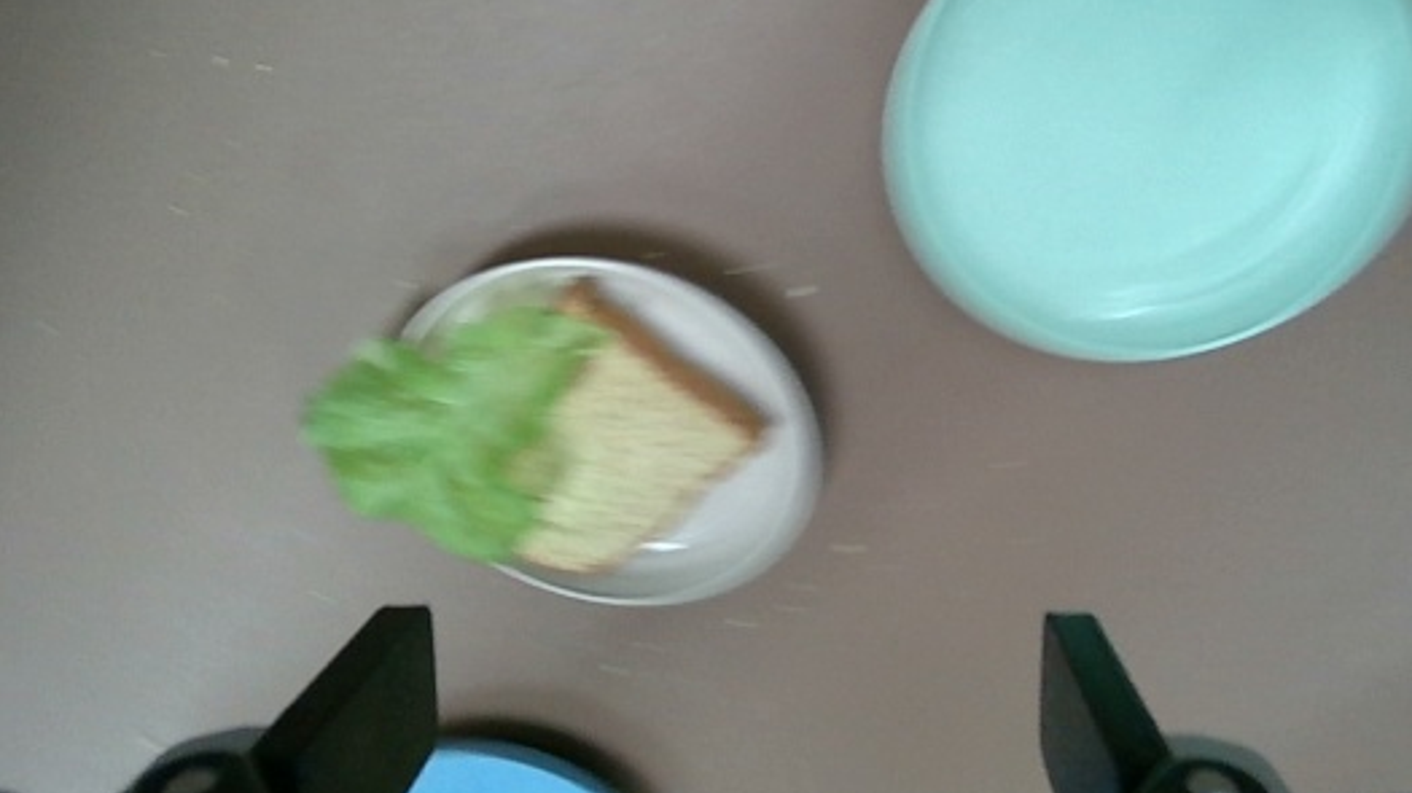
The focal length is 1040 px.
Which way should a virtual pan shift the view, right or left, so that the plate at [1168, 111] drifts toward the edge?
Left.

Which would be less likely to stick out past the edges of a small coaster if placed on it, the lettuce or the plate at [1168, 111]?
The lettuce.

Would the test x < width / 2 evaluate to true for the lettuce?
Yes.

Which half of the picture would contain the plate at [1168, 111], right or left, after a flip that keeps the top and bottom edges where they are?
Left.

